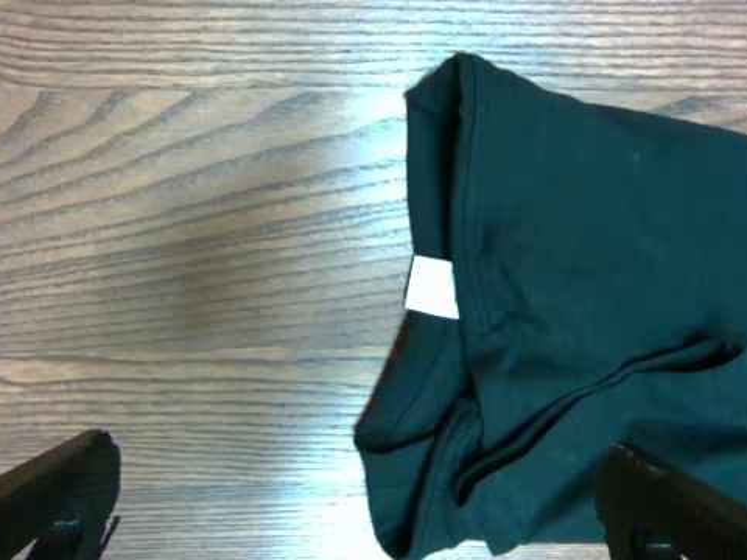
jaw tip to the black T-shirt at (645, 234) distance - 0.210m
the white label ahead of fingertips along the approach axis - 0.144m
L/R of the white label w.r.t. gripper - Right
